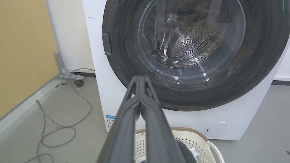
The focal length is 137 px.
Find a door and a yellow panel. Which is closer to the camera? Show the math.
Door: pixel (267, 45), depth ≈ 34.2 cm
Yellow panel: pixel (2, 45), depth ≈ 64.5 cm
Comparison: 34.2 < 64.5
Closer to the camera: door
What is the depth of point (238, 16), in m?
0.363
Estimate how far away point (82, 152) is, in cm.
59.6
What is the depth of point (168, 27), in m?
0.427
